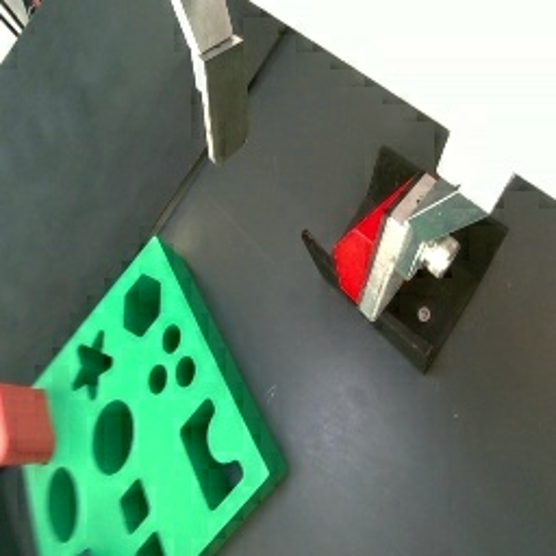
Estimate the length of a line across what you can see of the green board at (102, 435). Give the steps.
Physical size ≈ 24.9 cm
Endpoints: (25, 474), (235, 369)
Apparent size = √((235 − 25)² + (474 − 369)²) = 235 px
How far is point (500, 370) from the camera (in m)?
0.28
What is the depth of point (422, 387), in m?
0.29
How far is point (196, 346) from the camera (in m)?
0.33
